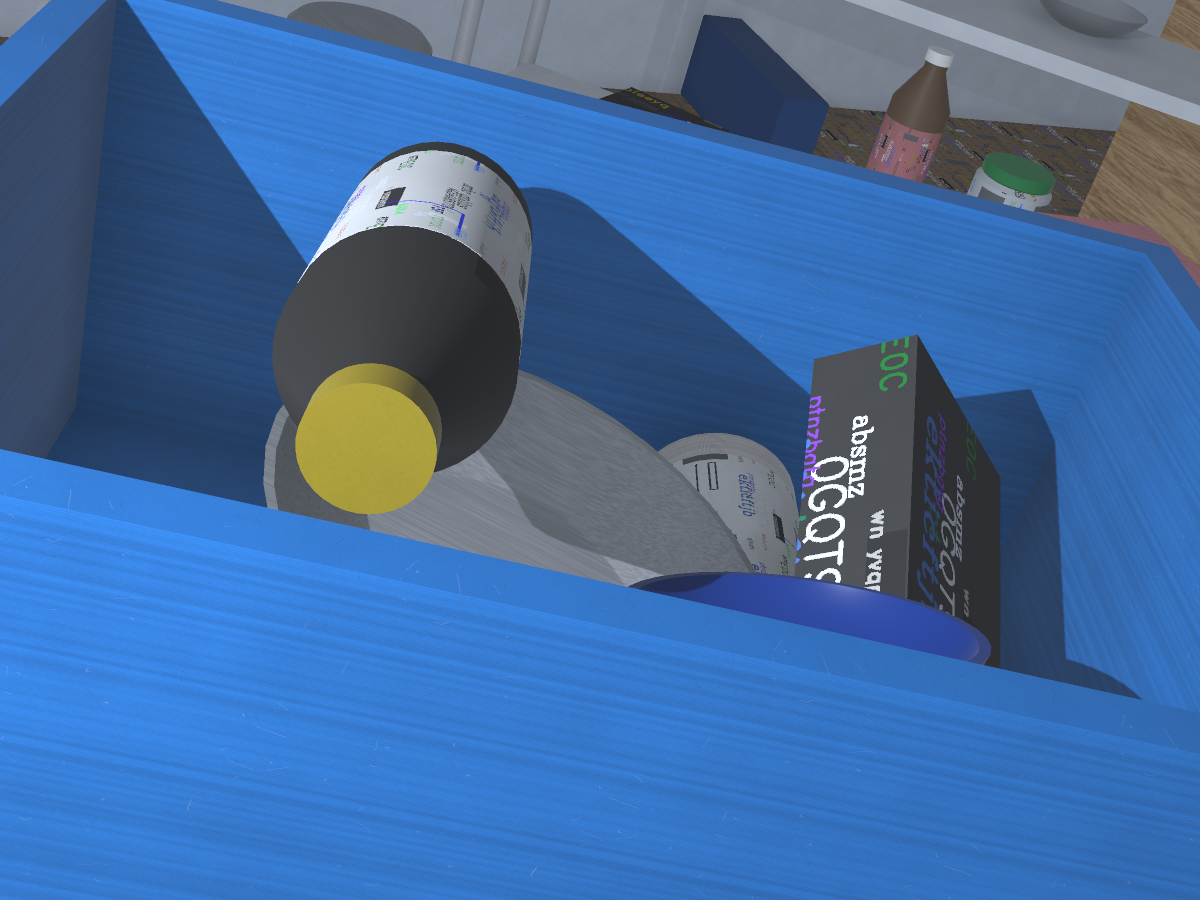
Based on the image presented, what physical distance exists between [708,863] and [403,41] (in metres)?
0.468

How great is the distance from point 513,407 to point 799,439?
14.9cm

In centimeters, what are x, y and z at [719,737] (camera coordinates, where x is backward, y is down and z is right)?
(-31.6, 5.8, 2.4)

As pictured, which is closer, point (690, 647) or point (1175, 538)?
point (690, 647)

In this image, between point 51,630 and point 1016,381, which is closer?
point 51,630

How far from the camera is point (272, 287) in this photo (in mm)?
581

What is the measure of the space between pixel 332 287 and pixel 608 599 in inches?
4.36

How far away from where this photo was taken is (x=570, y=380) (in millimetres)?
600

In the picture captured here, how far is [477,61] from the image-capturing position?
3.585m

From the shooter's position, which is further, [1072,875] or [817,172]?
[817,172]

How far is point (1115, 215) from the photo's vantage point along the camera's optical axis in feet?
9.434

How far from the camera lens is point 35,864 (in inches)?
13.28

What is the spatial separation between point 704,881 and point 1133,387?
29.8 cm

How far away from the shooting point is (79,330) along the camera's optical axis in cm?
58.5

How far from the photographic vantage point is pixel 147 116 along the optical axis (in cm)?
54.7

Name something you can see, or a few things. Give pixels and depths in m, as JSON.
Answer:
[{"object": "bottle", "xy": [406, 326], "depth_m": 0.356}]

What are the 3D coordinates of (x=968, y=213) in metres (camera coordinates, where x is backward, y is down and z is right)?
(-0.563, -0.085, 0.132)

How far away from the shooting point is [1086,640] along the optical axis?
0.547 meters
